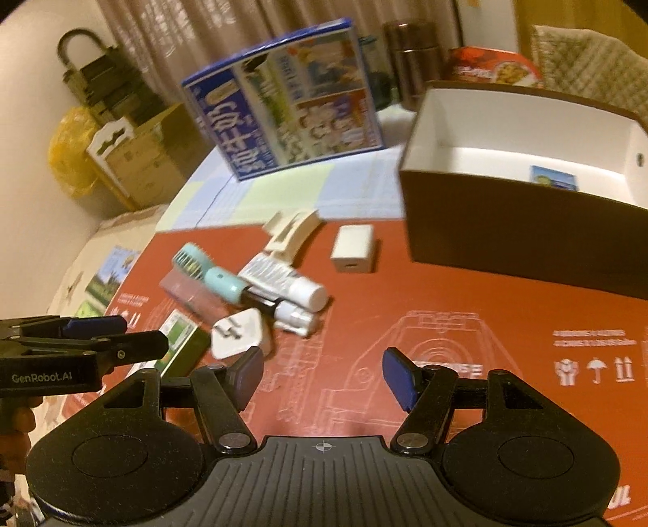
From where this photo was taken, how far away is the spot at (x=77, y=172)? -> Approximately 43.3 in.
Estimate the camera's range to the spot at (x=179, y=333). -> Approximately 12.5 in.
40 in: is the spot at (x=280, y=158) farther than that from the camera? -> No.
Tell me the distance between the camera and the spot at (x=479, y=241). -> Approximately 10.1 in.
Of the spot at (x=309, y=70) and the spot at (x=464, y=357), is the latter farther from the camera? -> No.
Where along the depth axis is the spot at (x=275, y=238), counting from the camera? -> Approximately 14.6 in.
Compute the norm of the vector from the spot at (x=179, y=333) to the spot at (x=464, y=357). -> Approximately 11.8 in.
